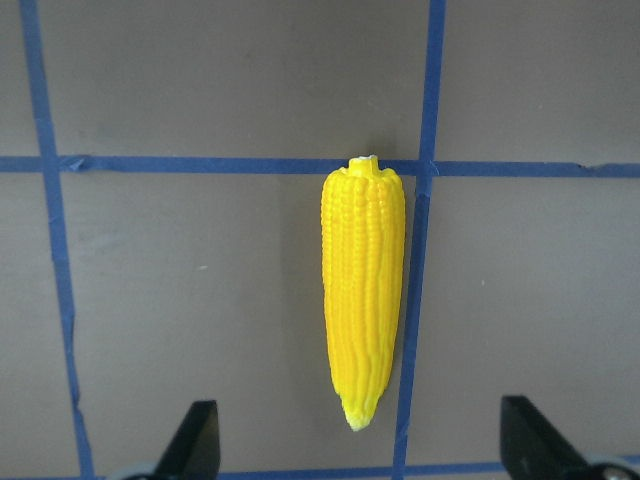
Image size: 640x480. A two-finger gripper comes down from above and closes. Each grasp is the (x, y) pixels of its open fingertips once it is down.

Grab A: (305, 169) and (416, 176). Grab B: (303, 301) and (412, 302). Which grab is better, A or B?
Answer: B

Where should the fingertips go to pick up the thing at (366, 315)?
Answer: [[307, 299], [410, 296]]

